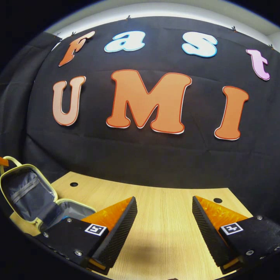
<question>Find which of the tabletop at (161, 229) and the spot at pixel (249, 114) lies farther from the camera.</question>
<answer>The spot at pixel (249, 114) is the more distant one.</answer>
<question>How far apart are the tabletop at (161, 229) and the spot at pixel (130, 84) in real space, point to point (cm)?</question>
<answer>Roughly 70.9 centimeters in a straight line.</answer>
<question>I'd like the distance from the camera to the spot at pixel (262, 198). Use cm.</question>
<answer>It's 53.1 centimeters away.</answer>
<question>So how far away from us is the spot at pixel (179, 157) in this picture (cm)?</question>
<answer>Approximately 58.0 centimeters.</answer>
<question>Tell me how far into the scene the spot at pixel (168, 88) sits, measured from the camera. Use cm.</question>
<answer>48.7 centimeters, roughly.</answer>
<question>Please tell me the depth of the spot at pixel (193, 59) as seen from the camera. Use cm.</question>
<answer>Roughly 43.1 centimeters.</answer>
